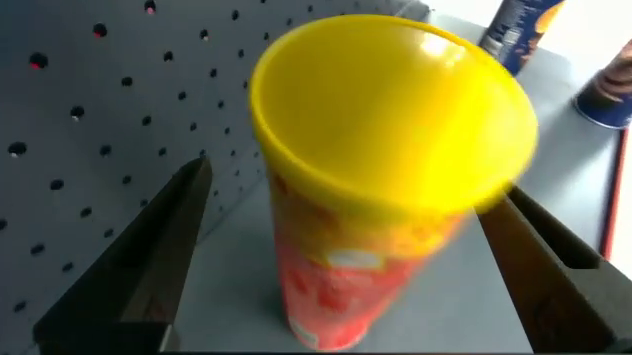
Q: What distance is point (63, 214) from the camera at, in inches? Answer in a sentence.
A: Point (63, 214) sits 6.9in from the camera.
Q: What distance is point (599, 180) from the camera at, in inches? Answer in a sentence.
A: Point (599, 180) sits 13.5in from the camera.
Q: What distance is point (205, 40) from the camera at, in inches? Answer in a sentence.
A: Point (205, 40) sits 7.9in from the camera.
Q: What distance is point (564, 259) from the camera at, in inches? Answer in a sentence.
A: Point (564, 259) sits 3.3in from the camera.
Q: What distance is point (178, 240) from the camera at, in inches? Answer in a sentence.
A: Point (178, 240) sits 3.7in from the camera.
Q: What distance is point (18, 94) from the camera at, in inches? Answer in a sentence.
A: Point (18, 94) sits 5.3in from the camera.
